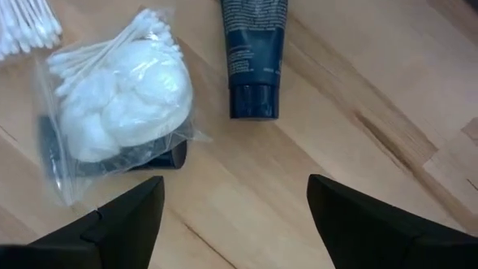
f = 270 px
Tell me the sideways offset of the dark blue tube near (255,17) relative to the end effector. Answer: right by 1 cm
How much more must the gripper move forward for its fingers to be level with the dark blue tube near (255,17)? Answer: about 7 cm
